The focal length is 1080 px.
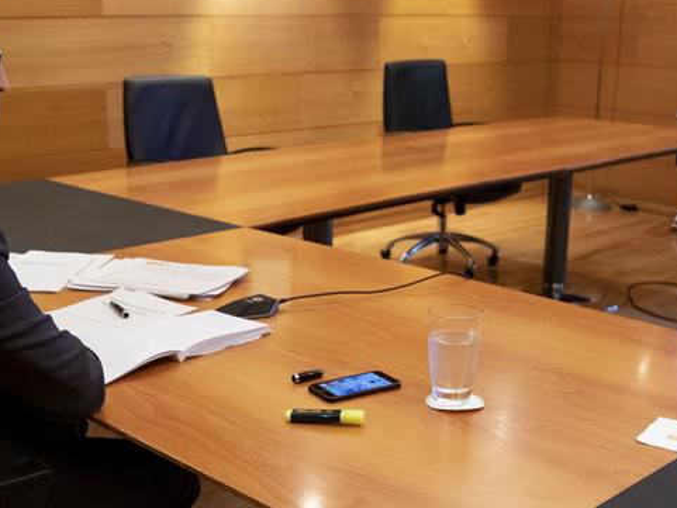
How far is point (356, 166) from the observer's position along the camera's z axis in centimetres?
403

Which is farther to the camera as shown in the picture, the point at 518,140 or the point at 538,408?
the point at 518,140

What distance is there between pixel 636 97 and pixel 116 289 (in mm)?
5613

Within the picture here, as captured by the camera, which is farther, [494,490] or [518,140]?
[518,140]

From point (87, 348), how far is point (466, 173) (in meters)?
2.38

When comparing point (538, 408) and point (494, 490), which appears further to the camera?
point (538, 408)

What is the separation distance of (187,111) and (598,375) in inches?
111

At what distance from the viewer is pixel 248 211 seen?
10.4ft

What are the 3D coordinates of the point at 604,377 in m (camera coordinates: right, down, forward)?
(0.45, 0.21, 1.81)

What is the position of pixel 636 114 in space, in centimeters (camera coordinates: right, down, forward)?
(201, -94, 724)

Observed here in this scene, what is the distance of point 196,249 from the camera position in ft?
8.78

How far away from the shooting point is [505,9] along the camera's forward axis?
723 centimetres

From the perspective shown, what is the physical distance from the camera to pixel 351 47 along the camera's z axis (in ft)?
20.8

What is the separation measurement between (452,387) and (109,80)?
3880 millimetres

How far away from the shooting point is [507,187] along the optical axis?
14.1 feet

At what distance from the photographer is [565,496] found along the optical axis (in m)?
1.38

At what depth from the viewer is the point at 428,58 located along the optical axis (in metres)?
6.76

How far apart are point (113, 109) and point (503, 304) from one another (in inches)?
134

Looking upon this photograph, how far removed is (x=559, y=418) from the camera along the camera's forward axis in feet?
5.37

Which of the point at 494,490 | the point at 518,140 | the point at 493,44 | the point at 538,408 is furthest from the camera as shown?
the point at 493,44

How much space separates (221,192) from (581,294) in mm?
2357

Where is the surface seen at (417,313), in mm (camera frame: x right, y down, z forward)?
(159, 119, 2168)

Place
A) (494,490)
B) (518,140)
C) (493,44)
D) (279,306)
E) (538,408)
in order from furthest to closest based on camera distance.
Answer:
(493,44) → (518,140) → (279,306) → (538,408) → (494,490)
